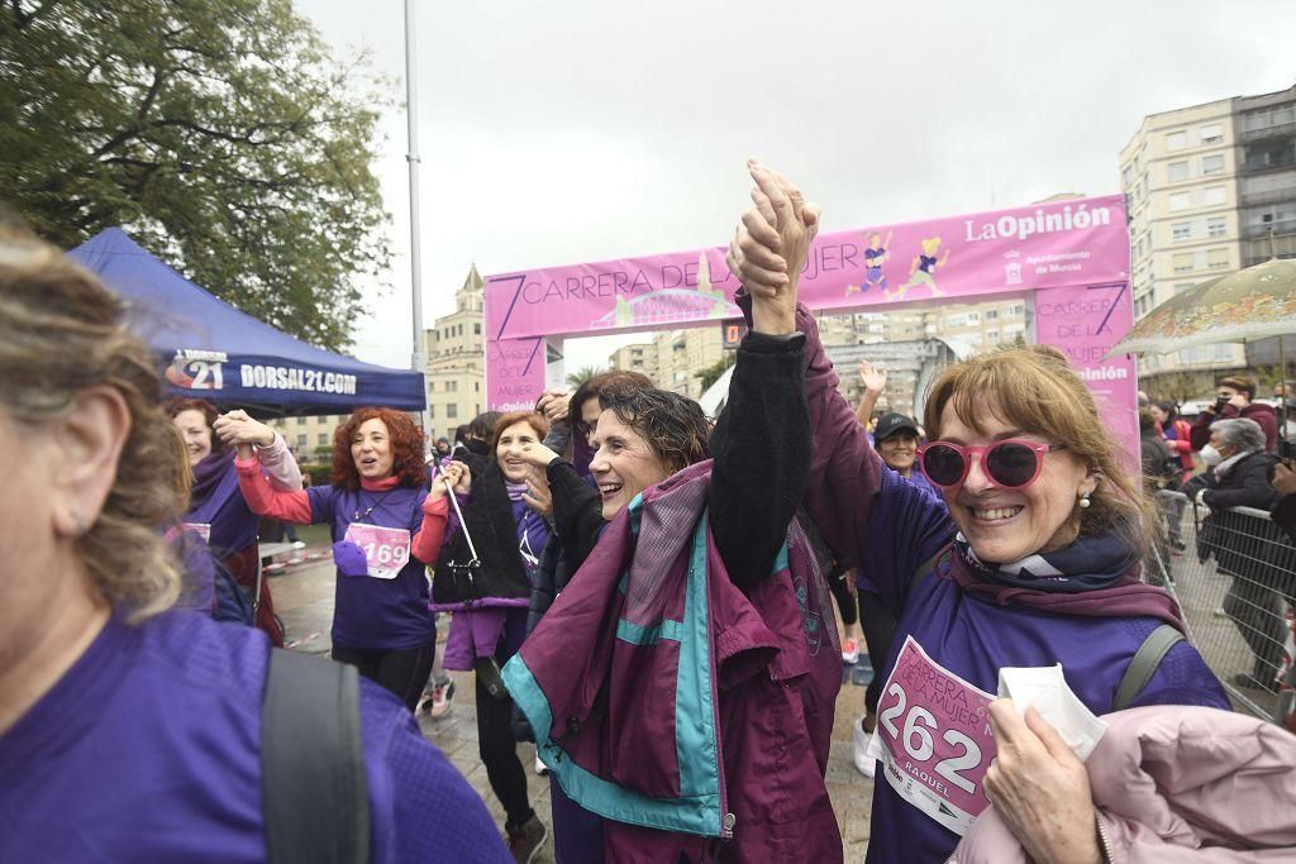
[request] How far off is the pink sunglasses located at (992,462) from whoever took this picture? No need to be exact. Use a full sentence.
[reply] From the lens, the pink sunglasses located at (992,462) are about 765 mm away.
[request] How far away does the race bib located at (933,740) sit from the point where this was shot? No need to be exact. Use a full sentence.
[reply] The picture puts the race bib located at (933,740) at a depth of 756 mm.
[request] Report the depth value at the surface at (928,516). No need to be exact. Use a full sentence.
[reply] In this image, the depth of the surface at (928,516) is roughly 898 mm.
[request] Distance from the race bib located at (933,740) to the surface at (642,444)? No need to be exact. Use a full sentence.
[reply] The Euclidean distance from the surface at (642,444) to the race bib located at (933,740) measures 506 mm.
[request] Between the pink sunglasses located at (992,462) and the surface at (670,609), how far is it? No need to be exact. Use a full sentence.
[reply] Measured in 3D, the distance from the surface at (670,609) to the pink sunglasses located at (992,462) is 368 mm.
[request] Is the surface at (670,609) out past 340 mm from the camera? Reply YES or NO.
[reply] YES.
